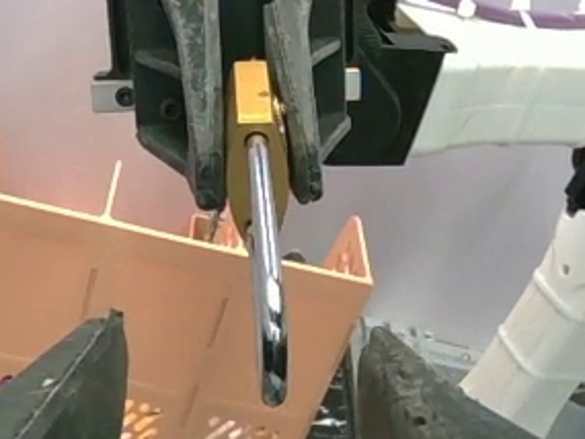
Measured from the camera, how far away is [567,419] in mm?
931

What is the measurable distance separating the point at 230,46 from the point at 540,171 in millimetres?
674

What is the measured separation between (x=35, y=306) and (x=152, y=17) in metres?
0.34

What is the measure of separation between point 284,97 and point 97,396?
0.09 m

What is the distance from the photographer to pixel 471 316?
0.97 meters

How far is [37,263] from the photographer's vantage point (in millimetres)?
515

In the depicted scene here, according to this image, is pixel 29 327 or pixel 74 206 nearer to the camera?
pixel 29 327

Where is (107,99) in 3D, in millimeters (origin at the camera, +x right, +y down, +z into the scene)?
(-55, -35, 262)

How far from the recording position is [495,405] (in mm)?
614

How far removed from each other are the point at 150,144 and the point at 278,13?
0.06 meters

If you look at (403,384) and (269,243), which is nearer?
(403,384)

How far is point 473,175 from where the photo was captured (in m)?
0.87

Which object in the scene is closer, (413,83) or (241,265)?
(413,83)

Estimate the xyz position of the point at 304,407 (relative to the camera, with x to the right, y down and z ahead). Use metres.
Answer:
(0.008, 0.125, 0.592)

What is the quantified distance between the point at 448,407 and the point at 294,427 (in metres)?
0.51

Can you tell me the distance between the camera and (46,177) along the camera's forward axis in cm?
85.1

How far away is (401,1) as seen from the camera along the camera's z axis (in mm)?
403

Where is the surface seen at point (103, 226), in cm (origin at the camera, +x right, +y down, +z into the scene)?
(-10.8, 0.4, 50.2)

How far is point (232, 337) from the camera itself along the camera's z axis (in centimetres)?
55.3

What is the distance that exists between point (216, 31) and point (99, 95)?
0.233 ft

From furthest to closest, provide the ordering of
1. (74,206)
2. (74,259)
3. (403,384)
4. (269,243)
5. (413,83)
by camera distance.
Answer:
(74,206) > (74,259) > (413,83) > (269,243) > (403,384)

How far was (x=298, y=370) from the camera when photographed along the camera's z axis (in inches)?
22.54

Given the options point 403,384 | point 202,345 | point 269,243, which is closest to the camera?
point 403,384
